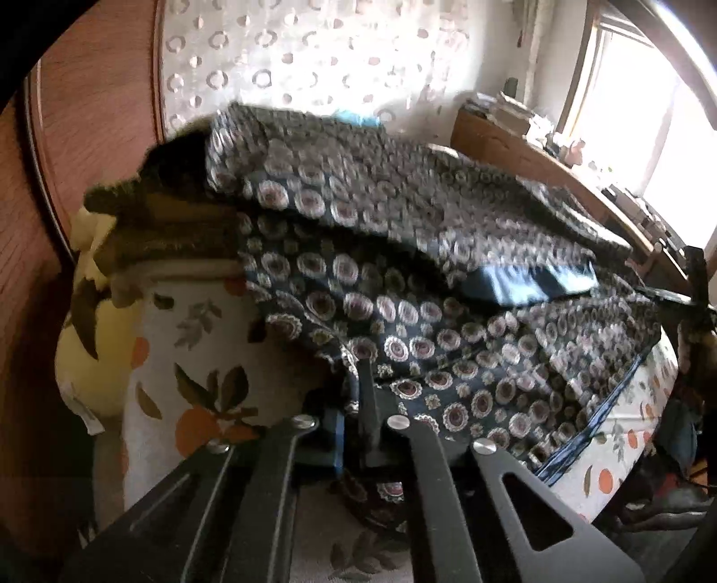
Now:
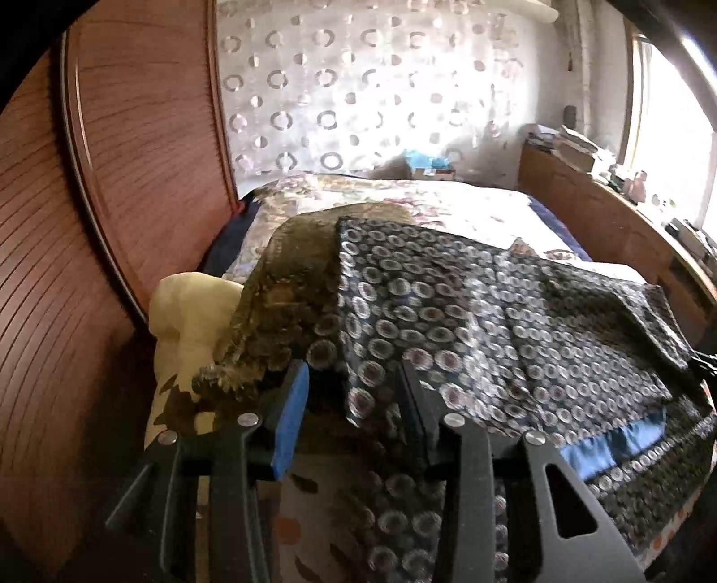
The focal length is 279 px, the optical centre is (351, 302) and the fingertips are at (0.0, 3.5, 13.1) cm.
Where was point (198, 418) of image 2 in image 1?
[100, 305]
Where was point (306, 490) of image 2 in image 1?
[163, 307]
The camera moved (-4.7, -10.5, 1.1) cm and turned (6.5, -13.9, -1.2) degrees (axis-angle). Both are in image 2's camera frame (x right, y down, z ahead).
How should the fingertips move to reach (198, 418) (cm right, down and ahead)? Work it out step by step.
In image 1: (100, 305)
Lens distortion: too large to triangulate
Depth ≈ 25.7 cm
Right of the camera ≈ -17.1 cm
Down from the camera ≈ 13.0 cm
From the fingertips = (right, down, depth) - fingertips = (-17.1, 13.0, 25.7) - (0.0, 3.5, 13.1) = (-17.1, 9.5, 12.6) cm
Between the fingers? no
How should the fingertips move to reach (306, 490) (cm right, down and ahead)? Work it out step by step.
In image 1: (163, 307)
Lens distortion: too large to triangulate
Depth ≈ 15.1 cm
Right of the camera ≈ -3.0 cm
Down from the camera ≈ 12.4 cm
From the fingertips = (right, down, depth) - fingertips = (-3.0, 12.4, 15.1) - (0.0, 3.5, 13.1) = (-3.0, 8.9, 2.0) cm
Between the fingers? no
